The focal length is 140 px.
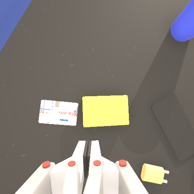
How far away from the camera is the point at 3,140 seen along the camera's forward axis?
315 millimetres

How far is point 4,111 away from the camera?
0.320 meters

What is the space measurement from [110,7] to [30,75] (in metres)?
0.267

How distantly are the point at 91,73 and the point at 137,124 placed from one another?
170mm

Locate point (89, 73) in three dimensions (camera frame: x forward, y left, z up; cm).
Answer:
(34.4, 1.7, 5.8)

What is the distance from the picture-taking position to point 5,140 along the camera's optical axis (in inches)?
12.43

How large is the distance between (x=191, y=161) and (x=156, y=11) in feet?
1.329

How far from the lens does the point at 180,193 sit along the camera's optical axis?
34.6 cm

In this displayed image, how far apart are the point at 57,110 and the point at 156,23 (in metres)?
0.341

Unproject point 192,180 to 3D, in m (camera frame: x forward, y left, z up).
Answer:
(0.351, -0.243, -0.212)

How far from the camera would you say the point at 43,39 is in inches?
13.36

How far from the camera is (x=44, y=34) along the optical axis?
340 mm

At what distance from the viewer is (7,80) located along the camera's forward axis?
325 millimetres

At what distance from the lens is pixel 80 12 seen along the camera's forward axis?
353 mm

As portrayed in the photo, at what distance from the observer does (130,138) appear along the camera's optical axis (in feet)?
1.126

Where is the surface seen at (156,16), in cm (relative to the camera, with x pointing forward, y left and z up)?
(37.3, -15.9, 21.8)
